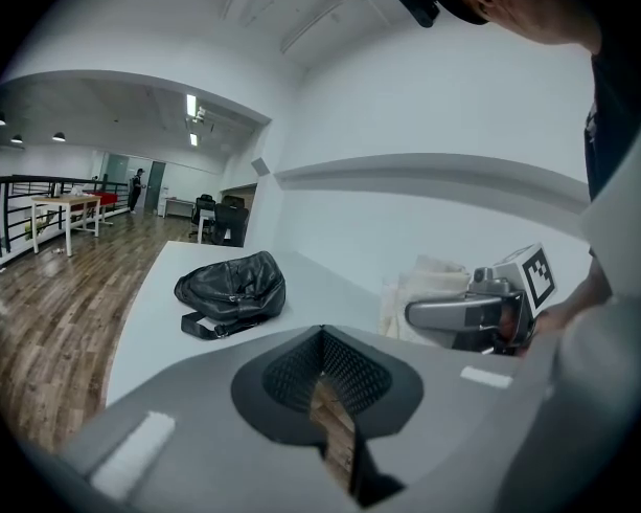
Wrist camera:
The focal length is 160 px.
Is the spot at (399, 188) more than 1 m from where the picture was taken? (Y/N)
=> N
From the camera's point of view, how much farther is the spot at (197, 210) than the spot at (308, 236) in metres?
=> 1.79 m
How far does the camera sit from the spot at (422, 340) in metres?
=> 0.14 m
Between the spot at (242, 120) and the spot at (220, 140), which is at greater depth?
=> The spot at (220, 140)
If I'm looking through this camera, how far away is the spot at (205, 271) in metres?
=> 0.47 m
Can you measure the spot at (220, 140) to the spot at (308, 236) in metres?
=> 5.47 m
